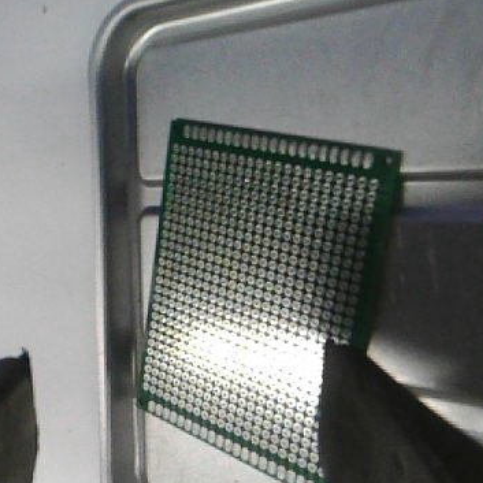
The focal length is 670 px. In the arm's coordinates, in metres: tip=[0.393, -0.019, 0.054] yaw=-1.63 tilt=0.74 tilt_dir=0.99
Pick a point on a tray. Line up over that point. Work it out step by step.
Tray: at (442, 41)
Where the gripper would land: (308, 354)
Offset right in the image ≈ 0.031 m
Offset up in the image ≈ 0.064 m
Image right, in the arm's axes = (cos(yaw), sin(yaw)) = (cos(-1.63), sin(-1.63)) = (-0.059, -0.998)
Image up, in the arm's axes = (-sin(yaw), cos(yaw)) = (0.998, -0.059)
Move = offset right × image right + offset up × image up = 0.031 × (-0.059, -0.998) + 0.064 × (0.998, -0.059) = (0.062, -0.035) m
Goal = tip + move = (0.393, -0.019) + (0.062, -0.035) = (0.455, -0.054) m
Length of the move = √(0.062² + (-0.035)²) = 0.071 m
Lined up before the move (within 0.02 m)? 0.071 ≥ 0.02, so no
